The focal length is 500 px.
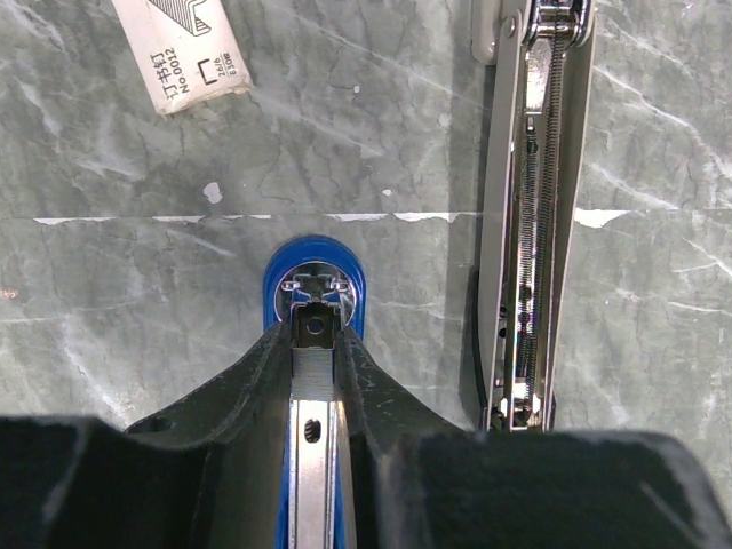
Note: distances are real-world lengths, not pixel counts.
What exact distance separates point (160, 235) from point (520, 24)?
134 mm

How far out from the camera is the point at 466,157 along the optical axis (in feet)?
0.587

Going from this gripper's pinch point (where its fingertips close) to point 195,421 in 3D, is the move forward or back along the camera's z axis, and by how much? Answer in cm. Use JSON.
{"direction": "back", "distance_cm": 7.3}

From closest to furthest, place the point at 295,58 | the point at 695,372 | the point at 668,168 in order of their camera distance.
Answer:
the point at 295,58
the point at 668,168
the point at 695,372

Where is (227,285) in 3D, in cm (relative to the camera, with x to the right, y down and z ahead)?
(-5.1, 0.4, 17.7)

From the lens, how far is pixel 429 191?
180mm

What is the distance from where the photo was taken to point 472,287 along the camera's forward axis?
190 mm

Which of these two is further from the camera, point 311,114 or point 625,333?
point 625,333

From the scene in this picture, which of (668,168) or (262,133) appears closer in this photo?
(262,133)

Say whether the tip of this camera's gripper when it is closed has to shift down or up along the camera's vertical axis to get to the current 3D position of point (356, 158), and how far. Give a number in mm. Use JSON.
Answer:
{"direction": "up", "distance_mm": 59}

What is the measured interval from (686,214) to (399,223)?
0.366 feet

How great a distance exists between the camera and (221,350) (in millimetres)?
181

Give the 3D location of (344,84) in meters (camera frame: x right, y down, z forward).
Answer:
(-0.007, -0.065, 0.168)

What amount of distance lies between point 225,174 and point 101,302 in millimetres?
65

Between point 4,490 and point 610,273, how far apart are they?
0.671 ft

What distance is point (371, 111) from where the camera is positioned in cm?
17.1

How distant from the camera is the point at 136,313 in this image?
0.174m

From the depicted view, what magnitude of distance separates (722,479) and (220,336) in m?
0.227

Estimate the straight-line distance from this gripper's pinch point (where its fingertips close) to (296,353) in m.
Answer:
0.009

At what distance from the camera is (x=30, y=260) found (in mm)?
165

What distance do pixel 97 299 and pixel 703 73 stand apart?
0.764 ft

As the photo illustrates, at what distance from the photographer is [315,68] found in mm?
165

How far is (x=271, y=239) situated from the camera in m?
0.175

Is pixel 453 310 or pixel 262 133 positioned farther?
pixel 453 310

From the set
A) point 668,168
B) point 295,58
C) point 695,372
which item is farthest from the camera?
point 695,372

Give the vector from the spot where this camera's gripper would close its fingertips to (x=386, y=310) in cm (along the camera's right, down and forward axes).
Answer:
(2.3, -0.5, 3.9)

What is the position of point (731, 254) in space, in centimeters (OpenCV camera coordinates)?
(14.4, -0.8, 20.2)
